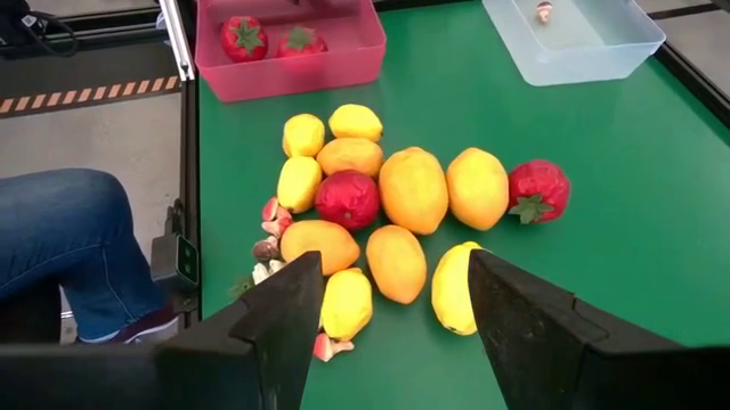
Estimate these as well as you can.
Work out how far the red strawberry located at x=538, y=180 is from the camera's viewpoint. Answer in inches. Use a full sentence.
Looking through the camera, the red strawberry located at x=538, y=180 is about 16.0 in away.
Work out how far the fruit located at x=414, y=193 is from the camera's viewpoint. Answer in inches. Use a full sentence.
Looking through the camera, the fruit located at x=414, y=193 is about 15.3 in away.
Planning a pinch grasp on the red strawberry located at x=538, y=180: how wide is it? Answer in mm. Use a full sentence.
Measured across, the red strawberry located at x=538, y=180 comes to 63 mm.
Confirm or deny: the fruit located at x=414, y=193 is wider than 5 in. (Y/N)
N
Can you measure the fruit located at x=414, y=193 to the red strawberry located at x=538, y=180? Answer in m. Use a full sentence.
From the fruit located at x=414, y=193 to the red strawberry located at x=538, y=180 it is 0.141 m.
